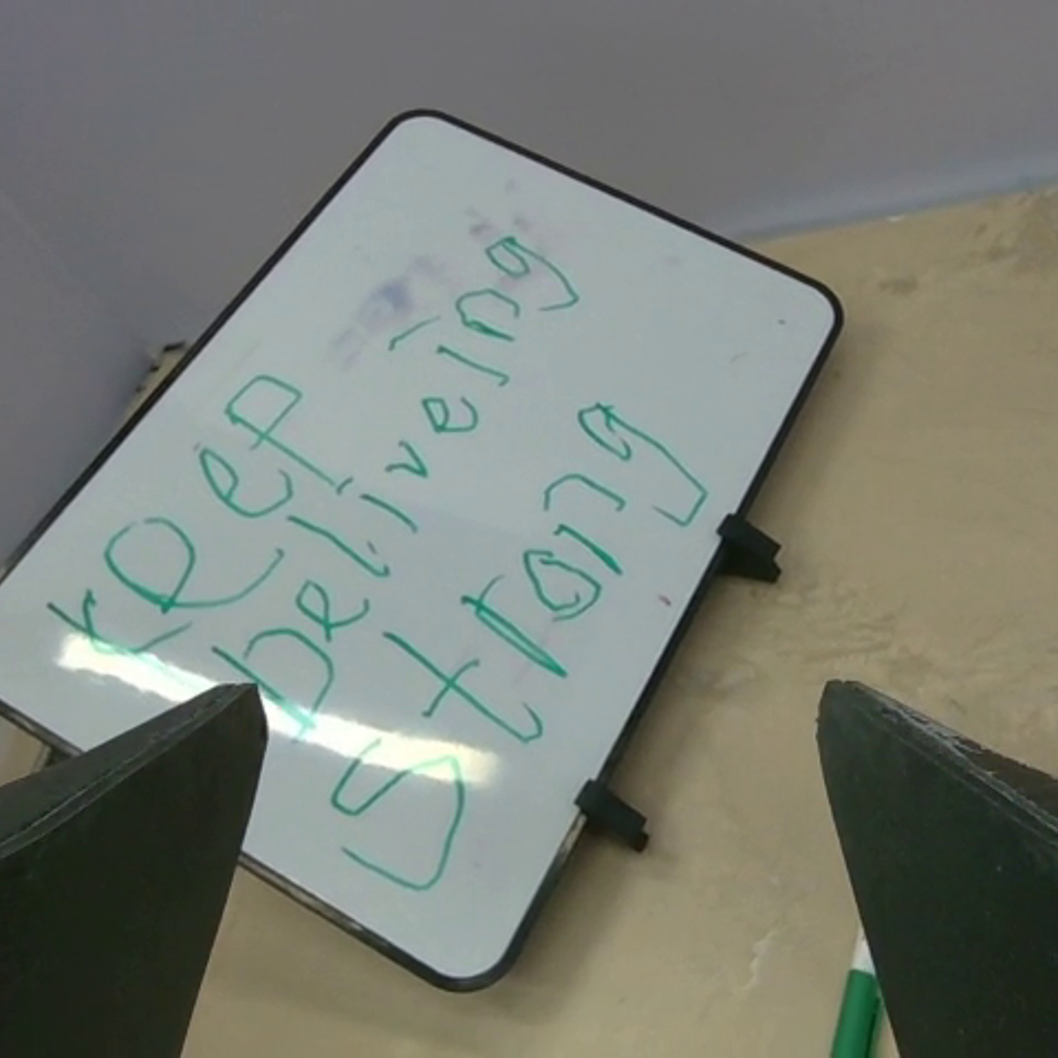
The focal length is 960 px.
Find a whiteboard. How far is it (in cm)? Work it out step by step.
Location: (395, 512)
Edges: (160, 391), (666, 654)
Apparent size = √((666 - 160)² + (654 - 391)²) = 570 px
Actual size ≈ 29.1 cm
Depth = focal length × actual size / apparent size = 960 × 29.1 / 570 = 49.0 cm
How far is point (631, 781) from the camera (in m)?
0.46
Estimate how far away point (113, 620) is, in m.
0.45
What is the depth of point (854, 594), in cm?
46.5
